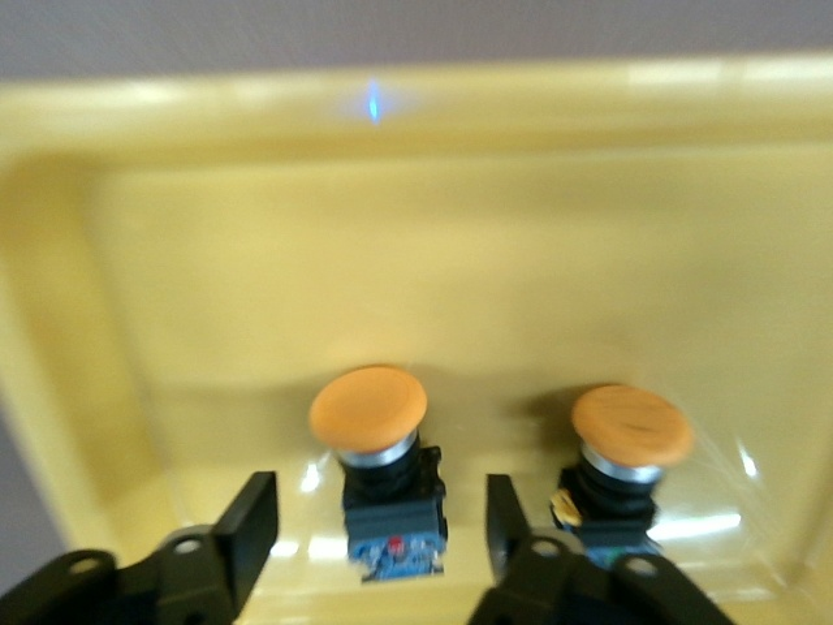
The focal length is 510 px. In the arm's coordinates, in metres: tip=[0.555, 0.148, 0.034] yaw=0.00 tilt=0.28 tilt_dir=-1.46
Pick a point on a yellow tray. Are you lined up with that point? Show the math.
Yellow tray: at (522, 235)
Where the gripper would land: (387, 483)
Gap right in the image ≈ 0.047 m
Gap up in the image ≈ 0.078 m
Image right, in the arm's axes = (cos(yaw), sin(yaw)) = (cos(0.00), sin(0.00)) = (1.000, 0.000)
Image up, in the arm's axes = (-sin(yaw), cos(yaw)) = (0.000, 1.000)
Move = gap right × image right + gap up × image up = 0.047 × (1.000, 0.000) + 0.078 × (0.000, 1.000) = (0.047, 0.078) m
New position = tip + move = (0.555, 0.148) + (0.047, 0.078) = (0.602, 0.226) m
Distance to move = √(0.047² + 0.078²) = 0.091 m
Lined up (within 0.02 m)? 0.091 ≥ 0.02, so no
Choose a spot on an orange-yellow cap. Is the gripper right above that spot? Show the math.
Orange-yellow cap: at (371, 406)
Where the gripper would land: (387, 483)
Gap right in the image ≈ -0.004 m
Gap up in the image ≈ 0.025 m
Image right, in the arm's axes = (cos(yaw), sin(yaw)) = (cos(0.00), sin(0.00)) = (1.000, 0.000)
Image up, in the arm's axes = (-sin(yaw), cos(yaw)) = (0.000, 1.000)
Move = gap right × image right + gap up × image up = -0.004 × (1.000, 0.000) + 0.025 × (0.000, 1.000) = (-0.004, 0.025) m
New position = tip + move = (0.555, 0.148) + (-0.004, 0.025) = (0.551, 0.173) m
Distance to move = √((-0.004)² + 0.025²) = 0.025 m
Lined up (within 0.02 m)? 0.025 ≥ 0.02, so no
